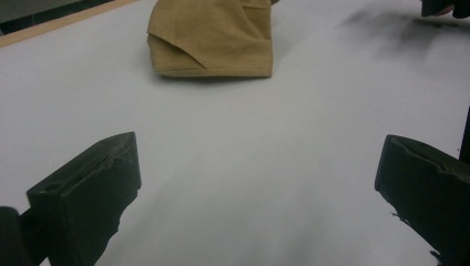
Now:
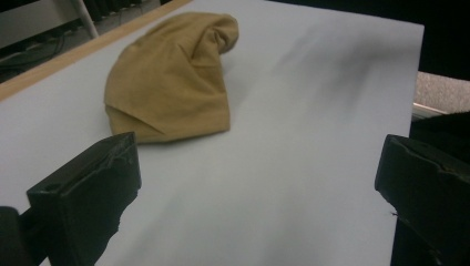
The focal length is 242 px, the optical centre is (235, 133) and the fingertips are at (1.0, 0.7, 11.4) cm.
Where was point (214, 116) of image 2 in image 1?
[257, 59]
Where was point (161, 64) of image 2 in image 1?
out of view
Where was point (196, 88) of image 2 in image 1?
[243, 27]
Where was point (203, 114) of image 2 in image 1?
[247, 56]
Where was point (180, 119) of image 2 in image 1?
[223, 56]
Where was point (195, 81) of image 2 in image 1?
[243, 20]
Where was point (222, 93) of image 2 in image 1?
[267, 39]
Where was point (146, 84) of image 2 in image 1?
[193, 15]
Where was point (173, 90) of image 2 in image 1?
[220, 24]
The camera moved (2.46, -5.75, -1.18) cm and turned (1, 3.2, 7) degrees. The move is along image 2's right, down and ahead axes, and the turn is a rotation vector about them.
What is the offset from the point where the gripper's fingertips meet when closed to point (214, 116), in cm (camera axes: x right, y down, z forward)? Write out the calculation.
Match in image 1: (257, 59)
Lens distortion: small
With the camera's turn undone = (257, 59) rotated by (-1, -3.2, -7) degrees = (235, 62)
Parallax in y = 62 - 116 = -54 px
Pixels from centre = 62 - 133 = -71 px
Depth = (focal length * move down - pixels from centre * move ahead) / parallax = (242 * (-5.75) - (-71) * (-1.18)) / (-54) = (-1391.5 - 83.78) / (-54) = -1475.28 / (-54) = 27.3 cm
Right of the camera = (x - centre x) * depth / focal length = (214 - 235) * 27.3 / 242 = -2.4 cm
Down from the camera = (y - centre y) * depth / focal length = (116 - 133) * 27.3 / 242 = -1.9 cm
Offset = (right, down, depth) - fingertips = (-2.4, -1.9, 27.3) - (1.0, 0.7, 11.4) = (-3.4, -2.6, 15.9) cm
Is that point where the fingertips would close? no
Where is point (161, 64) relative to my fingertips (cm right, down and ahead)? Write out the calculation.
Match in image 1: out of view, so can't triangulate
Estimated depth: about 26.3 cm
Right of the camera = (x - centre x) * depth / focal length = (161 - 235) * 26.3 / 242 = -8.0 cm
Down from the camera = (y - centre y) * depth / focal length = (64 - 133) * 26.3 / 242 = -7.5 cm
Offset = (right, down, depth) - fingertips = (-8.0, -7.5, 26.3) - (1.0, 0.7, 11.4) = (-9.0, -8.2, 14.9) cm
Is that point where the fingertips would close? no
